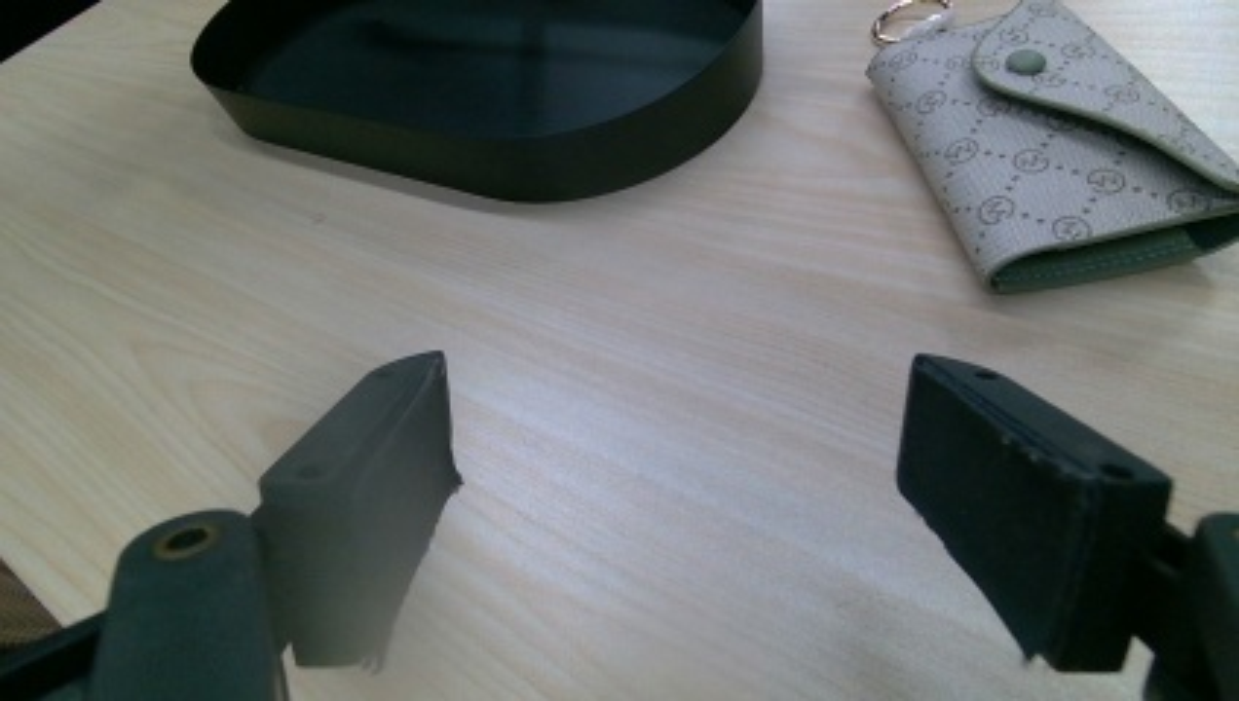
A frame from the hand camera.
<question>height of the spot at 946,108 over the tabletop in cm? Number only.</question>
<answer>2.0</answer>
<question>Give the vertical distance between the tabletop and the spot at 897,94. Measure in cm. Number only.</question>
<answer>1.5</answer>
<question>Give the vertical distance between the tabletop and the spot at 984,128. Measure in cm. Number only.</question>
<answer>2.1</answer>
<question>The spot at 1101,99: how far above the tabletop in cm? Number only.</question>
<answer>2.8</answer>
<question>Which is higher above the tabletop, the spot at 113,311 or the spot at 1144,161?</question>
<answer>spot at 1144,161</answer>
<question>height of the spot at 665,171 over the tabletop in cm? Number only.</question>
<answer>0.0</answer>
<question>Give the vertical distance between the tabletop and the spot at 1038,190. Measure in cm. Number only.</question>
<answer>2.0</answer>
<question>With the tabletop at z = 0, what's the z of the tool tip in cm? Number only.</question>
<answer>5.7</answer>
